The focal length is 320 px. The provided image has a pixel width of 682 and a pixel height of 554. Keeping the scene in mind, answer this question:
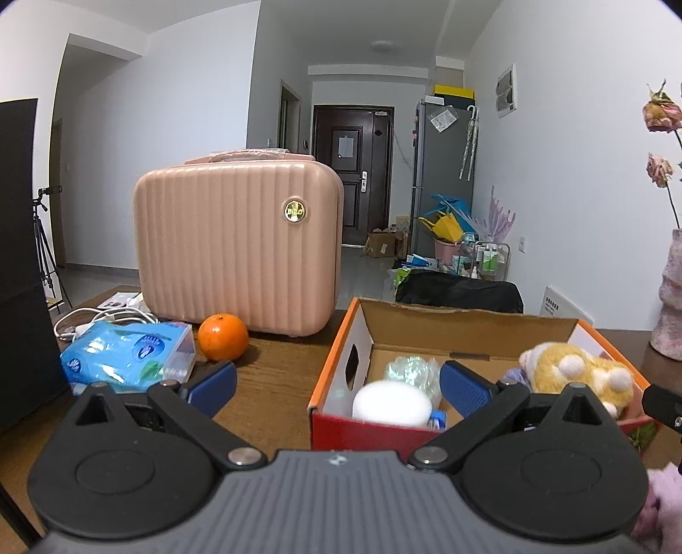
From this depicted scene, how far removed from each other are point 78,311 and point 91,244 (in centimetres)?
351.2

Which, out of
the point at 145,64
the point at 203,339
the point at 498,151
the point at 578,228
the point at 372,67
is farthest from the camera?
the point at 372,67

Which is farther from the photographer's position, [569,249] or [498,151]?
[498,151]

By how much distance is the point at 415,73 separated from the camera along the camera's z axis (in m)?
3.604

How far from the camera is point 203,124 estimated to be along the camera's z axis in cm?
236.6

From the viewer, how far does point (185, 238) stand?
0.395 meters

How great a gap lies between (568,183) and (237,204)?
4.670 ft

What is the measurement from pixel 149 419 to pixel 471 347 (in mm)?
400

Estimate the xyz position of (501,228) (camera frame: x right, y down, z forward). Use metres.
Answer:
(1.116, -0.390, 1.976)

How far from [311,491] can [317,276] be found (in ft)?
1.148

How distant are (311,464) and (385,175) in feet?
15.521

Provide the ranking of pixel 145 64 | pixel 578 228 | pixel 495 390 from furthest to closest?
pixel 145 64 > pixel 578 228 > pixel 495 390

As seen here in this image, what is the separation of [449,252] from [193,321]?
7.644ft

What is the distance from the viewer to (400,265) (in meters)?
3.197

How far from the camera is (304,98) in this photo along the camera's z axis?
149.91 inches

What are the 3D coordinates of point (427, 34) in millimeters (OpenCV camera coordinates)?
(934, -2660, 2517)

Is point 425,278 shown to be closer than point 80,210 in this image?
Yes

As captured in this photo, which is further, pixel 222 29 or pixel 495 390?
pixel 222 29

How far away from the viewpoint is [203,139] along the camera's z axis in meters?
2.410

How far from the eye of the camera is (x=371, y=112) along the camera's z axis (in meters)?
4.162

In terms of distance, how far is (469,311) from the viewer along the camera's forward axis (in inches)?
15.23

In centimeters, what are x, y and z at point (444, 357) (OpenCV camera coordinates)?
(14.0, 9.6, 40.2)

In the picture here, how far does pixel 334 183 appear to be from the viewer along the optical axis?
0.381m
